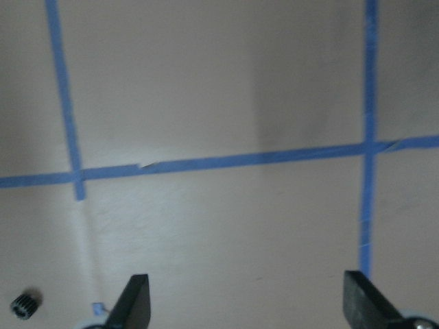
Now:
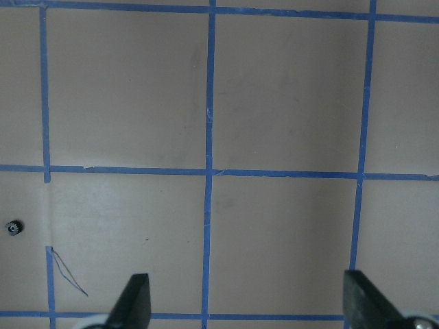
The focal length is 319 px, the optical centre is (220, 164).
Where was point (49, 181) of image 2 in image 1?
[83, 197]
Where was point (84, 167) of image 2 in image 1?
[141, 166]
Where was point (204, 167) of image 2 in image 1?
[359, 140]
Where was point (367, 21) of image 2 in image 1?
out of view
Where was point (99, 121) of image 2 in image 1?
[156, 78]
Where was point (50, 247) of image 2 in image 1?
[99, 304]
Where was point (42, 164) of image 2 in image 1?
[68, 169]
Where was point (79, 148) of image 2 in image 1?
[128, 132]
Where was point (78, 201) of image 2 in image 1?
[137, 226]
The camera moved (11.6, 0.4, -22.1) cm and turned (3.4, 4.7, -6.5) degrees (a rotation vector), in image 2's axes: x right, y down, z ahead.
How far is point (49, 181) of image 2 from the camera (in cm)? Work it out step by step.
Match in image 1: (83, 197)
Lens distortion: small
Without the rotation = (83, 197) rotated by (-3.4, -4.7, 6.5) degrees = (46, 200)
Disparity in y = 200 - 181 = 19 px
Pixels from centre = 200 - 164 = 36 px
Depth = (focal length * move down - pixels from centre * move ahead) / disparity = (319 * 0.4 - 36 * (-22.1)) / 19 = (127.6 - (-795.6)) / 19 = 923.2 / 19 = 48.6 cm
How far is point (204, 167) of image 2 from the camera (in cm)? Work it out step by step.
Match in image 1: (359, 140)
Lens distortion: small
Without the rotation = (359, 140) rotated by (-3.4, -4.7, 6.5) degrees = (329, 173)
Disparity in x = 329 - 204 = 125 px
Pixels from centre = 329 - 220 = 109 px
Depth = (focal length * move right - pixels from centre * move ahead) / disparity = (319 * 11.6 - 109 * (-22.1)) / 125 = (3700.4 - (-2408.9)) / 125 = 6109.3 / 125 = 48.9 cm
